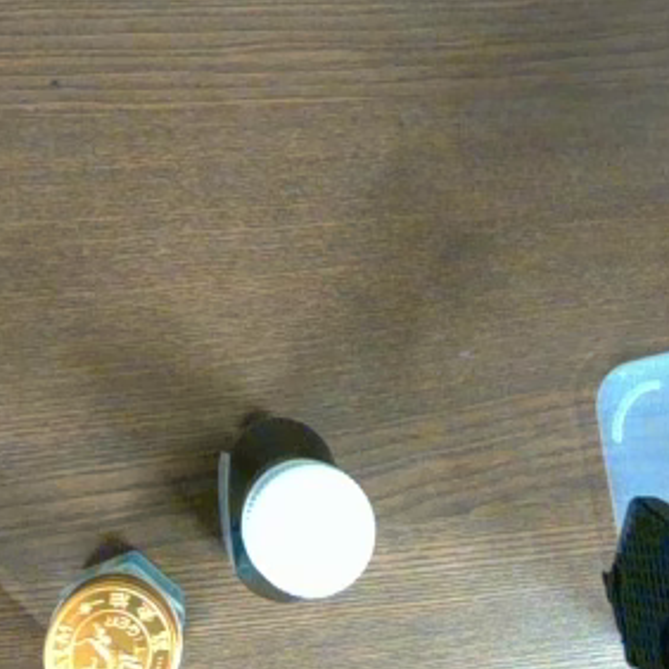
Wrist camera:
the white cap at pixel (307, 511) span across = 1.2 inches
